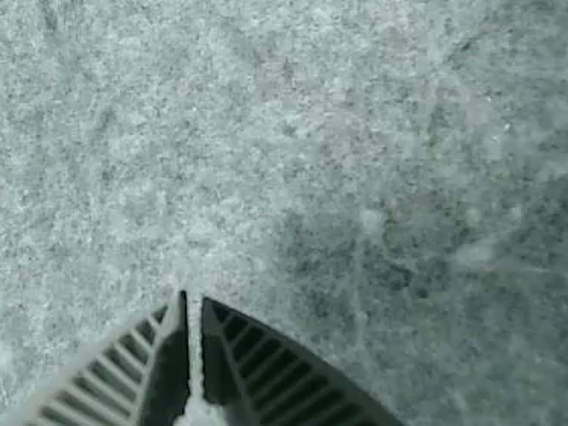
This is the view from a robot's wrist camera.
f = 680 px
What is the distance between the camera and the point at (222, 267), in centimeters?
I'd say 15.2 cm.
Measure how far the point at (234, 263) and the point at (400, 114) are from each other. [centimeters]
It's about 4.8 cm.
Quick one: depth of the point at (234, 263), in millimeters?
Around 151 mm.
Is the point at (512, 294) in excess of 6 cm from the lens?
Yep
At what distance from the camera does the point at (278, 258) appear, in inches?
I'd say 5.9 in.
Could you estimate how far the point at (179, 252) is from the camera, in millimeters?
The point at (179, 252) sits about 156 mm away.
